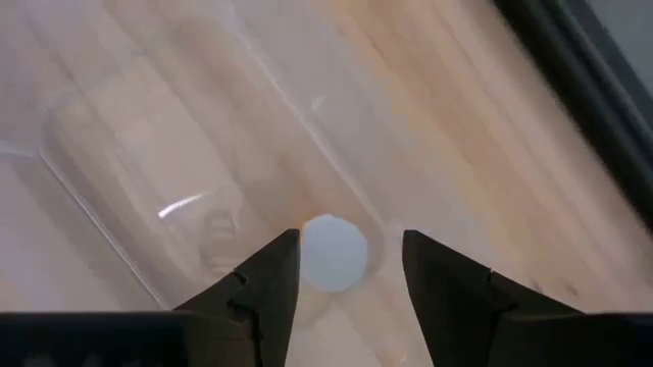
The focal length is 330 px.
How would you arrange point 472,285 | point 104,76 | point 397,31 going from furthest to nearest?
point 397,31 > point 104,76 > point 472,285

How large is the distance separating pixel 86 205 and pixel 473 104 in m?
0.228

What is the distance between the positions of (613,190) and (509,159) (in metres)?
0.075

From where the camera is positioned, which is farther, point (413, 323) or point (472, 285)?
point (413, 323)

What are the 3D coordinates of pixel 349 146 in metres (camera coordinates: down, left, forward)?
(-0.023, -0.015, 0.192)

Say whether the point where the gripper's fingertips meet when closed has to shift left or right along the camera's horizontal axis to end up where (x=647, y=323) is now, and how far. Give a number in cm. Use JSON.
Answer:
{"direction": "right", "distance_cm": 2.4}

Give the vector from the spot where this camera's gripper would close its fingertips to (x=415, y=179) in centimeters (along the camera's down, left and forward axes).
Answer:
(-2.2, -4.4, 8.7)

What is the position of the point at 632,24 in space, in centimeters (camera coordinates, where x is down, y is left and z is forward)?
(-10.3, -19.9, 21.2)

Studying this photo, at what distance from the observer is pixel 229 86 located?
0.185 meters

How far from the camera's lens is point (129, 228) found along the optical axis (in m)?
0.176

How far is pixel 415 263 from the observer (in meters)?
0.094

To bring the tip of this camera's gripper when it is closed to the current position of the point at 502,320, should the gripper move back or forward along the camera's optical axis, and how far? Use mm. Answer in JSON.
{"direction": "back", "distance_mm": 52}

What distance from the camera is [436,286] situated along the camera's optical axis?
0.269 ft

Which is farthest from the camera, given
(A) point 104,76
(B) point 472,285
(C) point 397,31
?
(C) point 397,31

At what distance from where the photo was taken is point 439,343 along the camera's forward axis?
0.267 feet

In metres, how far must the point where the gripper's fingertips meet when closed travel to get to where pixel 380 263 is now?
0.089

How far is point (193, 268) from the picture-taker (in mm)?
179

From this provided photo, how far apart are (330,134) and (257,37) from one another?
0.069 metres

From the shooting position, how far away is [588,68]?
20.0cm

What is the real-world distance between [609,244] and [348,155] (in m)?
0.181

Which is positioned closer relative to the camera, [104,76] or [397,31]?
[104,76]

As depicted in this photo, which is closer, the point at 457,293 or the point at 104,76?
the point at 457,293

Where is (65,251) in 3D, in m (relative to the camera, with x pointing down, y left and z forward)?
(0.035, 0.136, 0.173)

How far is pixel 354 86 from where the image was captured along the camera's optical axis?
0.193 meters

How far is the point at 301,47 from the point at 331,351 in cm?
17.5

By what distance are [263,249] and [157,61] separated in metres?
0.147

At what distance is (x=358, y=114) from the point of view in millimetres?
193
